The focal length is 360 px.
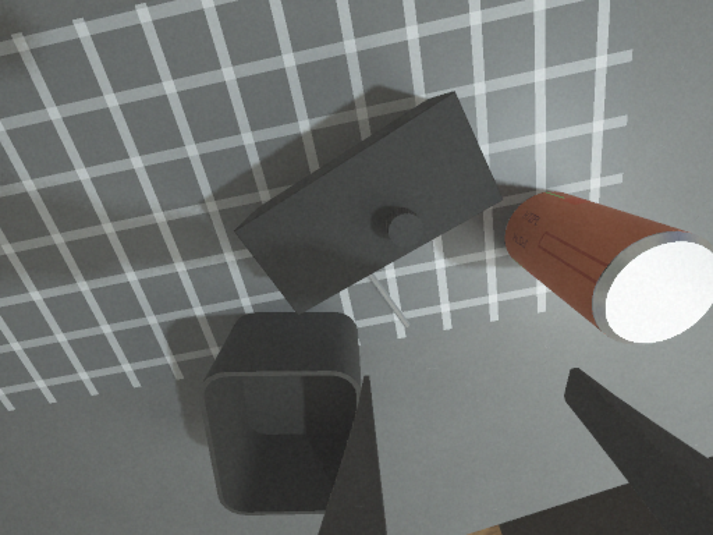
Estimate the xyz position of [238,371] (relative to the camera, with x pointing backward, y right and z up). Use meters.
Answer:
(-0.243, -0.080, -0.070)

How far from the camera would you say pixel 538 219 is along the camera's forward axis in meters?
0.254

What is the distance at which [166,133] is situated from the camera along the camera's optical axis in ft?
0.861

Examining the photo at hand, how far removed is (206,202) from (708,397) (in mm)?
526

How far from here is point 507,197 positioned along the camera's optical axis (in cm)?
28.7

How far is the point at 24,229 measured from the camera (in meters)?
0.286

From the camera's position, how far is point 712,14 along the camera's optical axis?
0.245m

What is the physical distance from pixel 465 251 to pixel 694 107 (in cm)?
19.4

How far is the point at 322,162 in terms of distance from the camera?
27.3cm

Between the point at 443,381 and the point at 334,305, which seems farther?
the point at 443,381

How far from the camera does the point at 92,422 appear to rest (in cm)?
36.2

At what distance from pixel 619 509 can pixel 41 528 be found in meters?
1.665

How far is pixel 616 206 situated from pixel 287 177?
0.875 ft

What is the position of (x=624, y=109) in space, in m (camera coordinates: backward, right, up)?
(-0.265, 0.198, 0.117)

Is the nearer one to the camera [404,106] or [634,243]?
[634,243]

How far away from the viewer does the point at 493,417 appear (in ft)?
1.228

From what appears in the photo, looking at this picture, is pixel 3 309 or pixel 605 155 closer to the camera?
pixel 605 155
